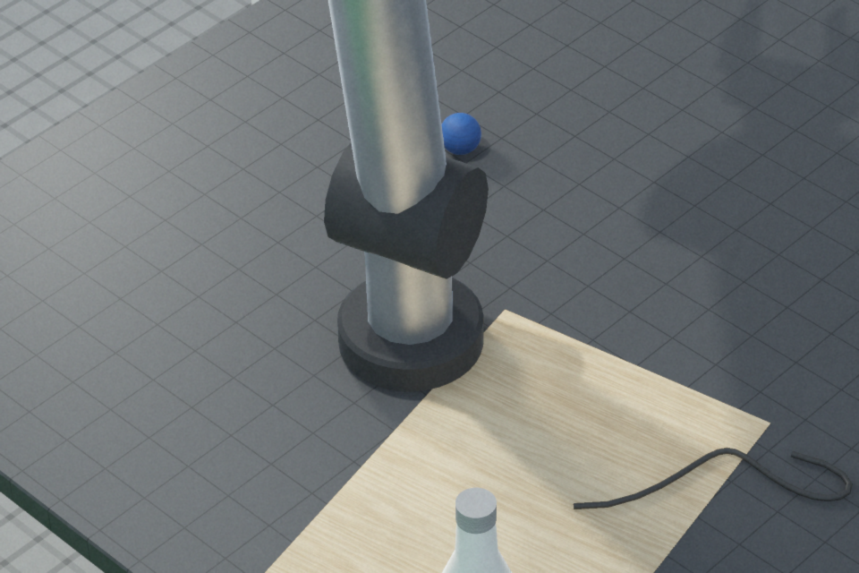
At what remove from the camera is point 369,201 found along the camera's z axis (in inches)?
93.09

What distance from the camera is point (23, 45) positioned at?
13.574ft

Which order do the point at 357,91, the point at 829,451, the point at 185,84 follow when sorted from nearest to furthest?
the point at 357,91 < the point at 829,451 < the point at 185,84

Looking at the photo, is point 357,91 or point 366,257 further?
point 366,257

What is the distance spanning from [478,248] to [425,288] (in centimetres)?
19.3

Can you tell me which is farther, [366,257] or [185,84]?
[185,84]

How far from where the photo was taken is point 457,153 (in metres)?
2.691

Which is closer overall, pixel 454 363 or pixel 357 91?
pixel 357 91

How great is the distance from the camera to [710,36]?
283.1 cm

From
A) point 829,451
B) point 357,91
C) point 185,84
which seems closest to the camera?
point 357,91

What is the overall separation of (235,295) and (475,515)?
57.9cm

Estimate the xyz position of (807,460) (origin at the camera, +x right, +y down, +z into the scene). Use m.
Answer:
(0.318, 0.147, 2.397)

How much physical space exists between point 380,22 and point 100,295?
1.671ft

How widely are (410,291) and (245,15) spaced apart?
0.554 m

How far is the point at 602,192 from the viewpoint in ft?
8.729

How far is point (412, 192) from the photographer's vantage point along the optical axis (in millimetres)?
2340

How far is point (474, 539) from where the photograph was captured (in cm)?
206.5

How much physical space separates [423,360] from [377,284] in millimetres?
78

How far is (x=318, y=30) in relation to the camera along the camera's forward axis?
2851 millimetres

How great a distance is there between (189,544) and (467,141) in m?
0.536

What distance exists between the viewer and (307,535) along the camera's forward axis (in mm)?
2350

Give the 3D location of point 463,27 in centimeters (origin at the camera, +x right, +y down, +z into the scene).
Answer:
(3.4, -25.9, 285.0)

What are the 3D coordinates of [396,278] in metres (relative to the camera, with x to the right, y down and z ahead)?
(-0.028, -0.006, 2.415)
